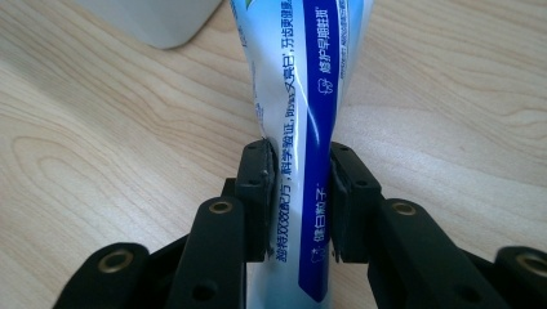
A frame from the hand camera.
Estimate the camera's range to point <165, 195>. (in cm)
14.6 centimeters
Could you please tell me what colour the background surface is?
The surface is a light beige, wood-like colour.
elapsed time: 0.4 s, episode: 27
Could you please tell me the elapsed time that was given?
0.4 s
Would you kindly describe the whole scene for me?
A black two-jaw gripper is closed around a blue and white tube printed with Chinese text. Below it is a light surface with a wood-grain pattern. Part of a white object with a rounded corner shows at the upper left.
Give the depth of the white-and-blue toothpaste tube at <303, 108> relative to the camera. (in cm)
8.0 centimeters
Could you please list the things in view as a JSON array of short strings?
["blue and white tube with Chinese text", "black gripper jaws", "light wood-grain surface", "white object with a rounded corner"]
